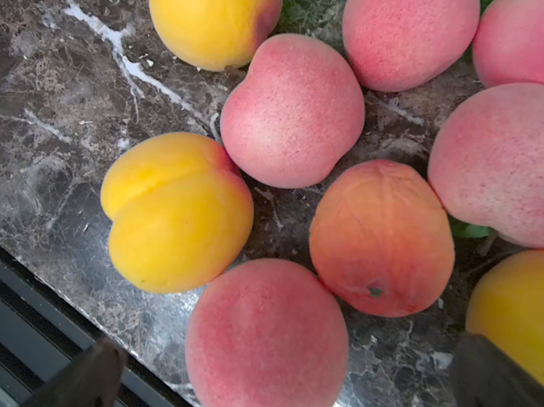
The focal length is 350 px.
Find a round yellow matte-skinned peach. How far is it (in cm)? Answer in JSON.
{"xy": [175, 193], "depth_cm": 16.9}
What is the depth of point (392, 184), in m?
0.17
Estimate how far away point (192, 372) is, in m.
0.17
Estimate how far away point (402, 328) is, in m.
0.22
